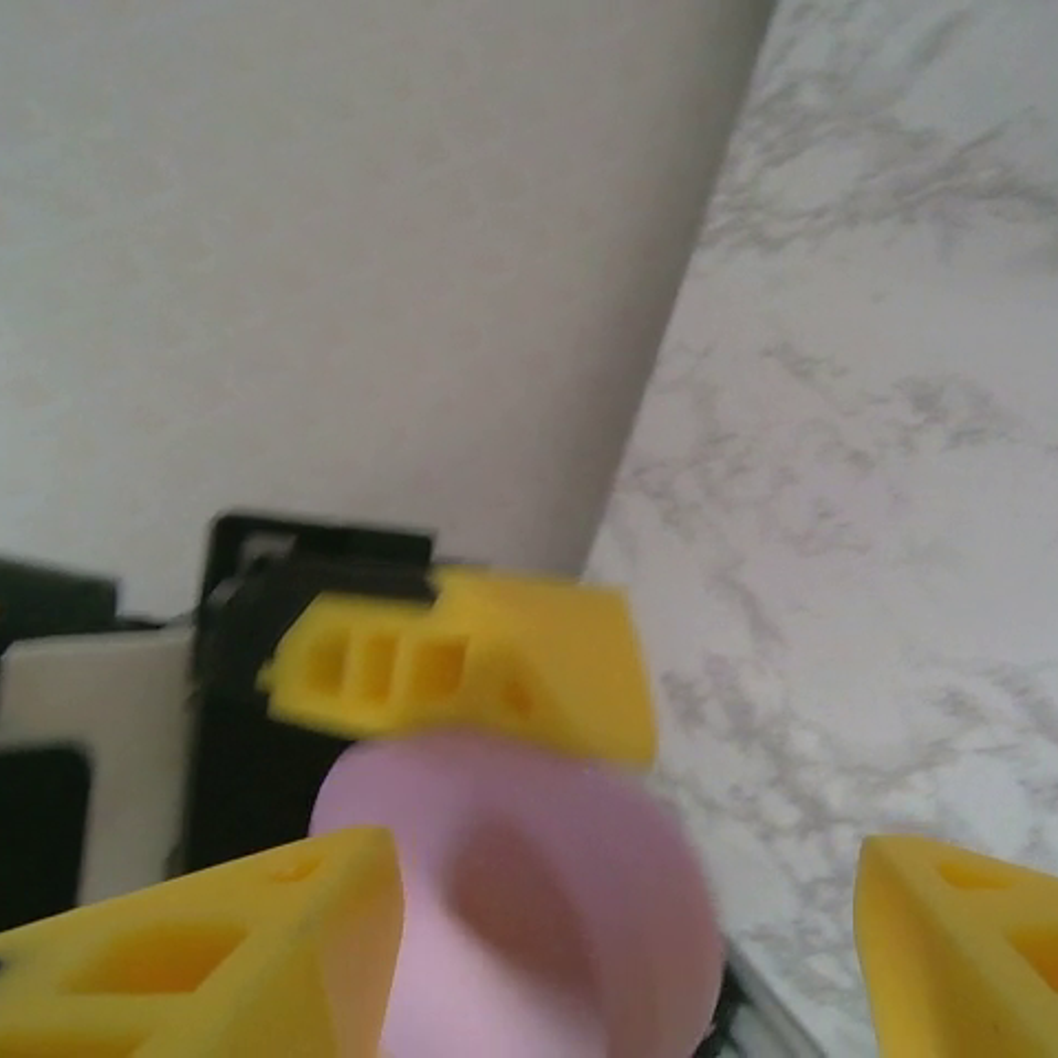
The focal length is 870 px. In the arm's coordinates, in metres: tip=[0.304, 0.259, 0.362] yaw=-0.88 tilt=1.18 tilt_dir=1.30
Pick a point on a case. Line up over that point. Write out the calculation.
Case: at (512, 904)
Spot straight below the gripper: (627, 866)
Error right in the picture ≈ -0.013 m
Error up in the picture ≈ -0.003 m
Picture right, in the arm's axes = (cos(yaw), sin(yaw)) = (cos(-0.88), sin(-0.88)) = (0.637, -0.771)
Picture up, in the arm's axes = (-sin(yaw), cos(yaw)) = (0.771, 0.637)
Move = error right · picture right + error up · picture up = -0.013 · (0.637, -0.771) + (-0.003) · (0.771, 0.637) = (-0.011, 0.008) m
New position = tip + move = (0.304, 0.259) + (-0.011, 0.008) = (0.293, 0.267) m
Length of the move = √((-0.011)² + 0.008²) = 0.014 m
Already lined up (within 0.02 m)? 0.014 < 0.02, so yes
